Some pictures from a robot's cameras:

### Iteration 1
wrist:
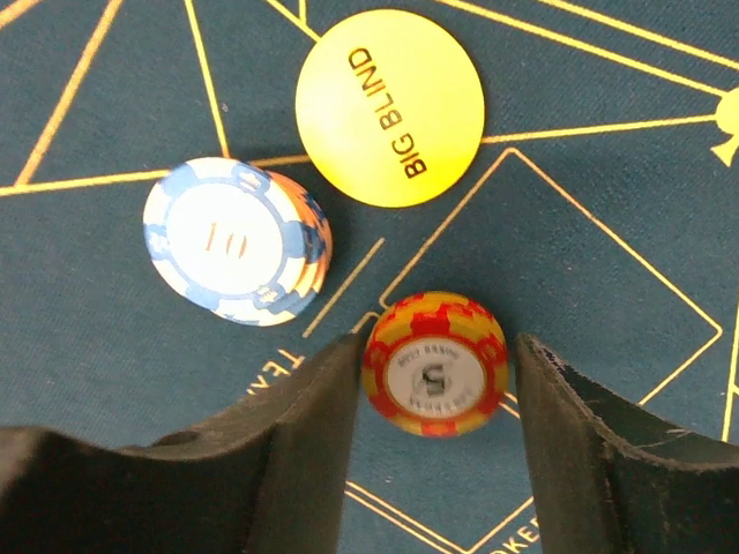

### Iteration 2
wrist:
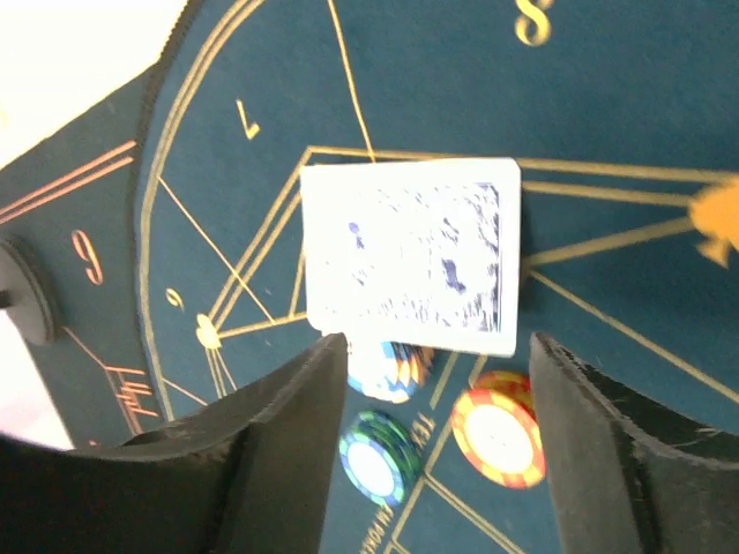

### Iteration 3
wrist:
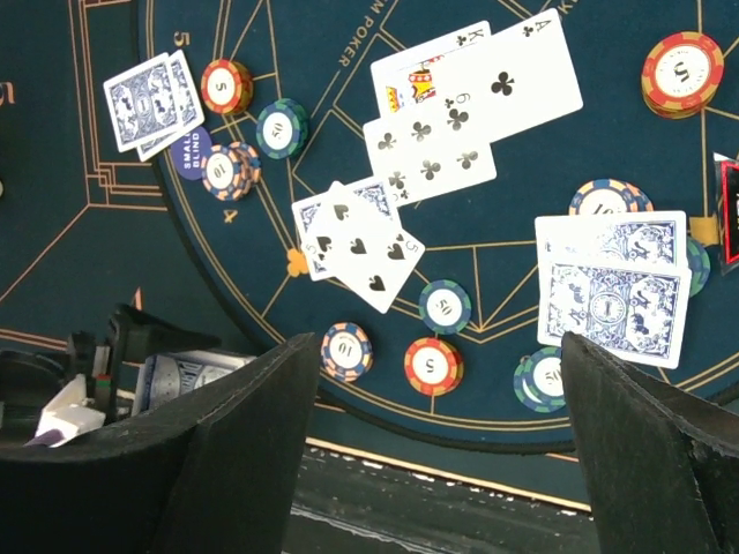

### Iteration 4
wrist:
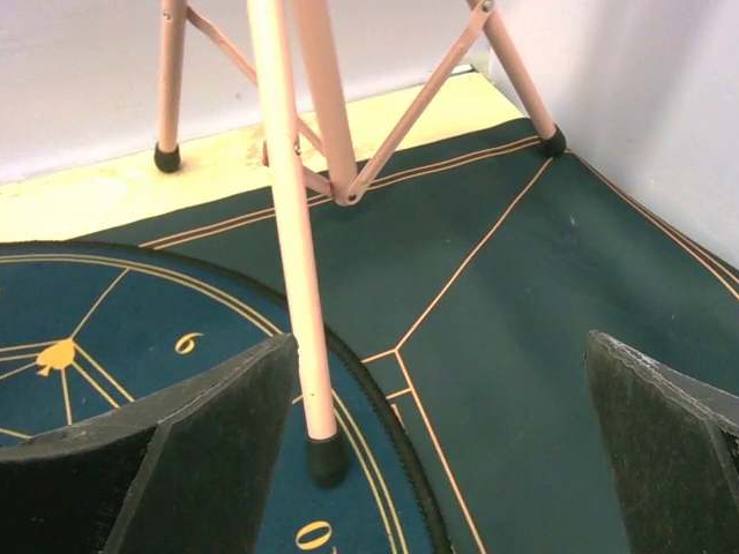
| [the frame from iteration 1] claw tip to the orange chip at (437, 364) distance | 12 mm |
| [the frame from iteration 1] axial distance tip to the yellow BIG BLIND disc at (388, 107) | 37 mm |
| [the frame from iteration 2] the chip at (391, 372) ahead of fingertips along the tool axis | 28 mm |
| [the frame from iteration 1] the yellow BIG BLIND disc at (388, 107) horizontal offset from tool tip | left by 11 mm |
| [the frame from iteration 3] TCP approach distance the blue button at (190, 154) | 287 mm |
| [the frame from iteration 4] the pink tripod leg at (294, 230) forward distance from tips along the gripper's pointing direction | 73 mm |
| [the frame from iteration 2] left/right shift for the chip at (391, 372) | left by 18 mm |
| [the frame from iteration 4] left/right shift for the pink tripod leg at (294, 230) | left by 57 mm |
